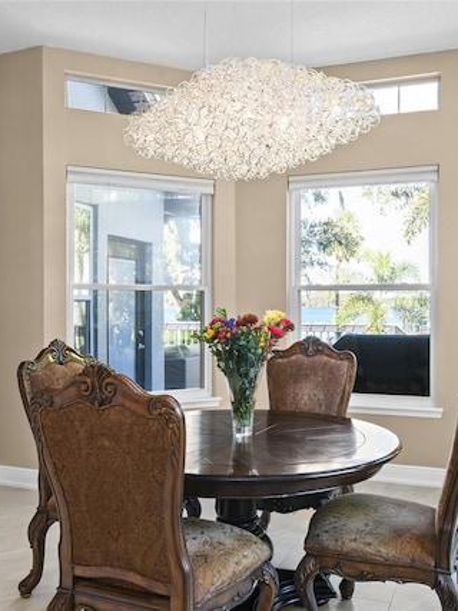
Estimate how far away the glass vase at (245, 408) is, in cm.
268.6
